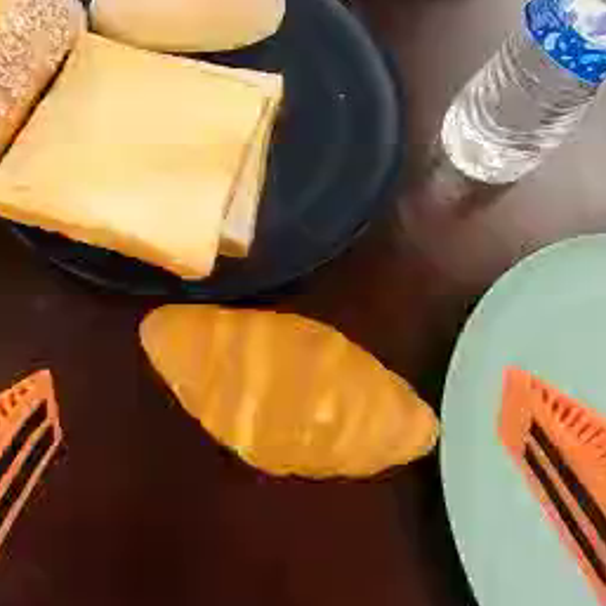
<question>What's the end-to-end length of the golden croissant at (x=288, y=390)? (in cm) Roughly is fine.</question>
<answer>about 12 centimeters</answer>
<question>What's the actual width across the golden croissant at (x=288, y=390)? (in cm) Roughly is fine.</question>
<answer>about 7 centimeters</answer>
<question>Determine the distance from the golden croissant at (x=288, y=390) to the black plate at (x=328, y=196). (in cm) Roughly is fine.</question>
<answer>about 12 centimeters</answer>
